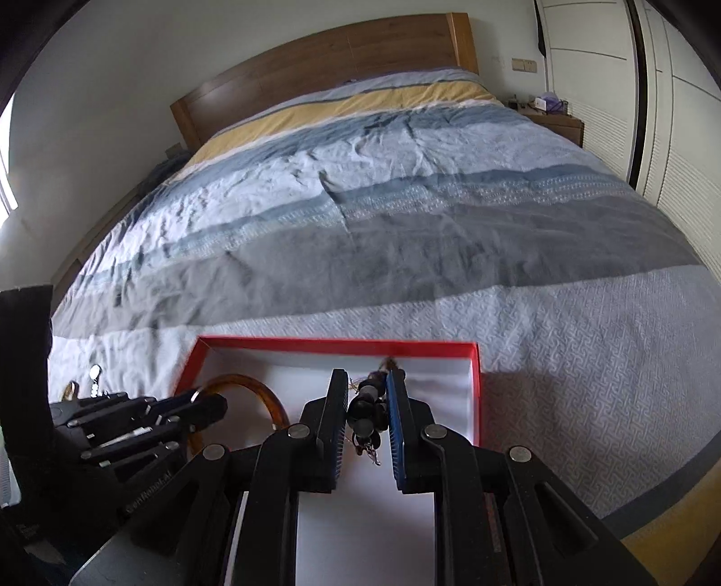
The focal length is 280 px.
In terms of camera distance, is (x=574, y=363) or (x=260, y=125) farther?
(x=260, y=125)

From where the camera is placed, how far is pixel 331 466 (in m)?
0.063

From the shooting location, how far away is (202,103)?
1148 millimetres

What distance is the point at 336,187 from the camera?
41.4cm

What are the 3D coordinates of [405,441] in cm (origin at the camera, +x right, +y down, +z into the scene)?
(1.1, 3.7, 7.0)

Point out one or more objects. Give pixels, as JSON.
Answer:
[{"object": "dark bead bracelet", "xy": [367, 406]}]

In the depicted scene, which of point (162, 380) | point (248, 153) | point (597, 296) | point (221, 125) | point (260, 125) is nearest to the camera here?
point (597, 296)

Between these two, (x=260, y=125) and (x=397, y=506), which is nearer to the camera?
(x=397, y=506)

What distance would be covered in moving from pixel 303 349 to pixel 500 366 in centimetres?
12.8

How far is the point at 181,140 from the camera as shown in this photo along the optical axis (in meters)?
1.357

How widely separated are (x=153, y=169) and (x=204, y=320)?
203.4 cm

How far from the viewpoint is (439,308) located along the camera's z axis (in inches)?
8.10

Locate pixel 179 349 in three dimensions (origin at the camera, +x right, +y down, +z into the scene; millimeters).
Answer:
(-201, 45, 246)

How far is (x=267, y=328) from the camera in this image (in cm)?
23.6

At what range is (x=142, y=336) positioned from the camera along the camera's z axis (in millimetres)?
272

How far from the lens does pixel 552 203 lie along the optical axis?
0.275m

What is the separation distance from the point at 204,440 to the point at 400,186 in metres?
0.379

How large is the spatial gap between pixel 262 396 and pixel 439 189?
0.321 metres
